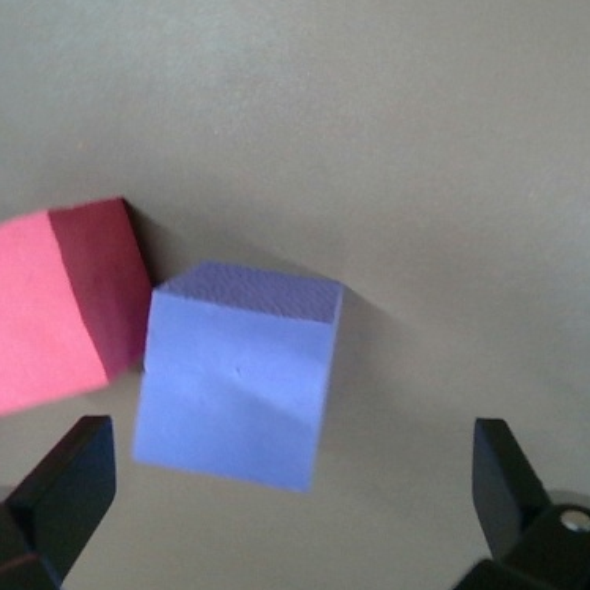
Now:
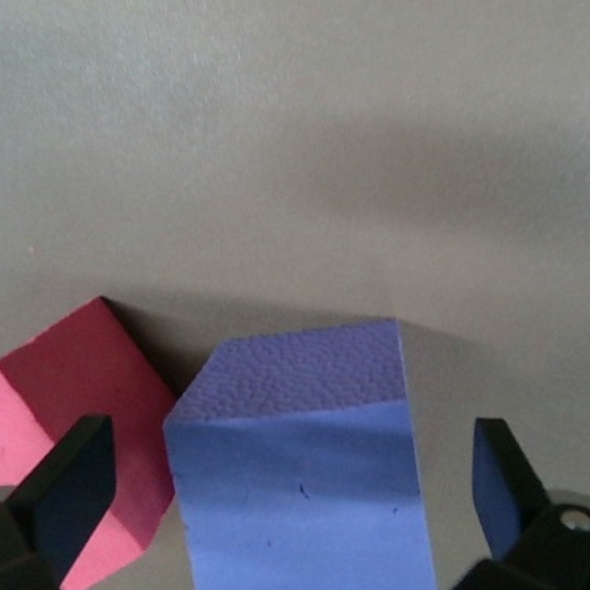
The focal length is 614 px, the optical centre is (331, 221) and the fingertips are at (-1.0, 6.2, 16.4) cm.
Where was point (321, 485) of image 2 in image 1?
[252, 370]
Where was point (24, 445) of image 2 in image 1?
[48, 276]
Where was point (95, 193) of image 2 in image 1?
[144, 117]
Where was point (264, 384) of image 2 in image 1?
[231, 291]
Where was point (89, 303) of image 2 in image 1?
[111, 199]
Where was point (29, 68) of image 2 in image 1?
[125, 8]
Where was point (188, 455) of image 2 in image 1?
[164, 320]
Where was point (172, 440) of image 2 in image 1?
[155, 306]
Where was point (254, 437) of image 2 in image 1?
[215, 322]
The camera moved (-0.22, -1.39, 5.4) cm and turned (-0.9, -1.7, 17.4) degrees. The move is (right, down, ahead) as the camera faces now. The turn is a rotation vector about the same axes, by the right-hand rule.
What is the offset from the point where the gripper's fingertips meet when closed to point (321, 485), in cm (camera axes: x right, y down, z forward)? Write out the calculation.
Match in image 1: (252, 370)
Lens distortion: small
Without the rotation = (252, 370) rotated by (0.9, 1.7, -17.4) degrees = (317, 374)
Disparity in y = 374 - 485 = -111 px
Pixels from centre = 374 - 221 = 153 px
Depth = (focal length * move down - pixels from centre * move ahead) / disparity = (614 * (-1.39) - 153 * 5.4) / (-111) = (-853.46 - 826.2) / (-111) = -1679.66 / (-111) = 15.1 cm
Right of the camera = (x - centre x) * depth / focal length = (321 - 331) * 15.1 / 614 = -0.2 cm
Down from the camera = (y - centre y) * depth / focal length = (485 - 221) * 15.1 / 614 = 6.5 cm
Offset = (right, down, depth) - fingertips = (-0.2, 6.5, 15.1) - (-1.0, 6.2, 16.4) = (0.8, 0.3, -1.3) cm
If I closed now, would that point be between the fingertips? yes
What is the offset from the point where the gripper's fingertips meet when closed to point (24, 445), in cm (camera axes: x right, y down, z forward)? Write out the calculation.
Match in image 1: (48, 276)
Lens distortion: small
Without the rotation = (48, 276) rotated by (0.9, 1.7, -17.4) degrees = (98, 344)
Disparity in y = 344 - 445 = -101 px
Pixels from centre = 344 - 221 = 123 px
Depth = (focal length * move down - pixels from centre * move ahead) / disparity = (614 * (-1.39) - 123 * 5.4) / (-101) = (-853.46 - 664.2) / (-101) = -1517.66 / (-101) = 15.0 cm
Right of the camera = (x - centre x) * depth / focal length = (24 - 331) * 15.0 / 614 = -7.5 cm
Down from the camera = (y - centre y) * depth / focal length = (445 - 221) * 15.0 / 614 = 5.5 cm
Offset = (right, down, depth) - fingertips = (-7.5, 5.5, 15.0) - (-1.0, 6.2, 16.4) = (-6.5, -0.7, -1.4) cm
If I closed now, would that point be between the fingertips? no
